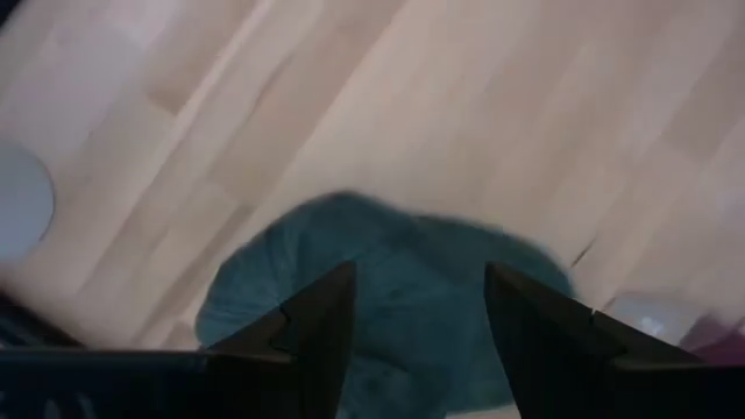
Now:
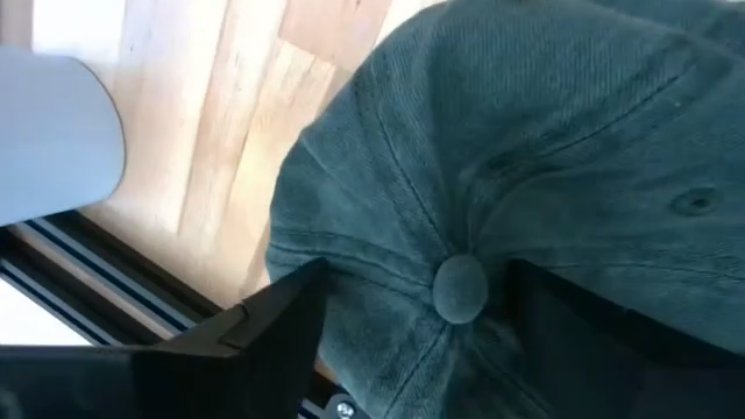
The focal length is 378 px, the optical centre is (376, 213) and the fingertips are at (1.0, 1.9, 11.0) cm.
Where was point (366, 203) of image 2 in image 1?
[260, 287]
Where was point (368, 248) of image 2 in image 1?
[255, 307]
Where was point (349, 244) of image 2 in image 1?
[245, 306]
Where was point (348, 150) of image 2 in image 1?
[256, 264]
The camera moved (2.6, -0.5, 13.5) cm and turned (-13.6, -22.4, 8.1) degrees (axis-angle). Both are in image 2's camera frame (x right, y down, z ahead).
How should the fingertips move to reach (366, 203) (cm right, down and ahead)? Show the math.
Match in image 1: (260, 287)
Lens distortion: small
Corrected for the turn = (260, 287) rotated by (13.6, 22.4, -8.1) degrees = (417, 199)
Disparity in x = 417 - 366 = 51 px
Pixels from centre = 417 - 376 = 41 px
Depth = (focal length * move right - pixels from centre * move ahead) / disparity = (378 * 2.6 - 41 * 13.5) / 51 = (982.8 - 553.5) / 51 = 429.3 / 51 = 8.4 cm
Right of the camera = (x - centre x) * depth / focal length = (366 - 376) * 8.4 / 378 = -0.2 cm
Down from the camera = (y - centre y) * depth / focal length = (203 - 213) * 8.4 / 378 = -0.2 cm
Offset = (right, down, depth) - fingertips = (-0.2, -0.2, 8.4) - (1.0, 1.9, 11.0) = (-1.2, -2.1, -2.6) cm
Between the fingers? no
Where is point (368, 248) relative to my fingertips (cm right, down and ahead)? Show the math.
Match in image 1: (255, 307)
Lens distortion: small
Corrected for the turn = (255, 307) rotated by (13.6, 22.4, -8.1) degrees = (415, 218)
Disparity in x = 415 - 368 = 47 px
Pixels from centre = 415 - 376 = 39 px
Depth = (focal length * move right - pixels from centre * move ahead) / disparity = (378 * 2.6 - 39 * 13.5) / 47 = (982.8 - 526.5) / 47 = 456.3 / 47 = 9.7 cm
Right of the camera = (x - centre x) * depth / focal length = (368 - 376) * 9.7 / 378 = -0.2 cm
Down from the camera = (y - centre y) * depth / focal length = (248 - 213) * 9.7 / 378 = 0.9 cm
Offset = (right, down, depth) - fingertips = (-0.2, 0.9, 9.7) - (1.0, 1.9, 11.0) = (-1.2, -1.0, -1.3) cm
Between the fingers? maybe
